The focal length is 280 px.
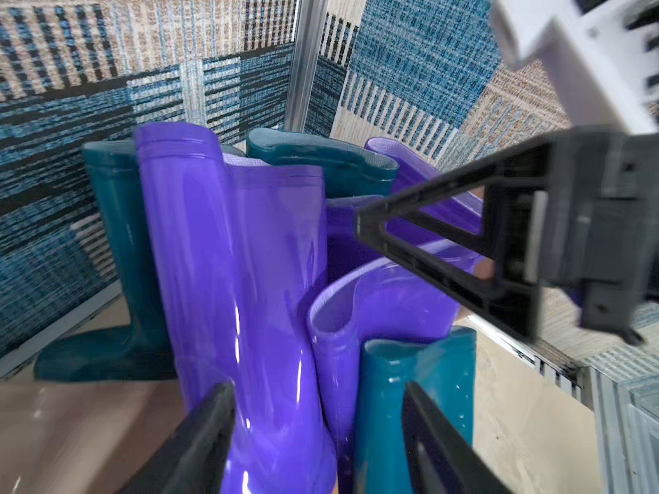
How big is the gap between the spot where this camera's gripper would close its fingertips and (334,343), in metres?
0.085

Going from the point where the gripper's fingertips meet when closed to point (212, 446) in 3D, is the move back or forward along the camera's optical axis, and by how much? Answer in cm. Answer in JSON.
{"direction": "back", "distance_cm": 2.7}

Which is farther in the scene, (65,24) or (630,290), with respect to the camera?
(65,24)

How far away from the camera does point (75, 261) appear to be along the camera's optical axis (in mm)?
348

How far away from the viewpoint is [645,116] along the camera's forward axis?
0.119 m

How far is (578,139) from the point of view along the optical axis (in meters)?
0.089

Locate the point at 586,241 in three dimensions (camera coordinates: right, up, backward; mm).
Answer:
(85, 2, -95)

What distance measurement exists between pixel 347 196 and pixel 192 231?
0.181 meters

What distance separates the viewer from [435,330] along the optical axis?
0.832 ft

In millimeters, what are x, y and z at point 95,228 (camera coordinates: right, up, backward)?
(-307, 23, -349)

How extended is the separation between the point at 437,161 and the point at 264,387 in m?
0.460

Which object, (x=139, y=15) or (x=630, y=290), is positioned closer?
(x=630, y=290)

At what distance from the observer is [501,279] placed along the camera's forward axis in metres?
0.109

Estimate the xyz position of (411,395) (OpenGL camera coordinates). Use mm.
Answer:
(26, -45, -92)

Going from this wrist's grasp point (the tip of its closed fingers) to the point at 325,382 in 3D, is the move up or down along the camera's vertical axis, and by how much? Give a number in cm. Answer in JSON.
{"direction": "down", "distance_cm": 3.9}

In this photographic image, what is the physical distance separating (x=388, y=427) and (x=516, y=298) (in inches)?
6.02

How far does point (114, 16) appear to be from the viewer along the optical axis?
25.2cm

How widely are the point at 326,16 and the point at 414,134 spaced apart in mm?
235

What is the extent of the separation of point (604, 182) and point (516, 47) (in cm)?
8.9

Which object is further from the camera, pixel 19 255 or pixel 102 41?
pixel 19 255

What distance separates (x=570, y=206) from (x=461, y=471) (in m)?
0.084

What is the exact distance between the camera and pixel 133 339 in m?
0.294

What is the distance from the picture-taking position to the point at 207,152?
162 mm

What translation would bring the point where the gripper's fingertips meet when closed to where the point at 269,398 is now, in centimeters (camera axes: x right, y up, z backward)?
(-3.2, -3.4, -6.5)

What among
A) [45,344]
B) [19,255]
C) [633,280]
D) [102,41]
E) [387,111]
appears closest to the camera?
[633,280]

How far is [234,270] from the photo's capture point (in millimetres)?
165

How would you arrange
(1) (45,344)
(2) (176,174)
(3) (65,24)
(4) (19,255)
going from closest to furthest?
1. (2) (176,174)
2. (3) (65,24)
3. (4) (19,255)
4. (1) (45,344)
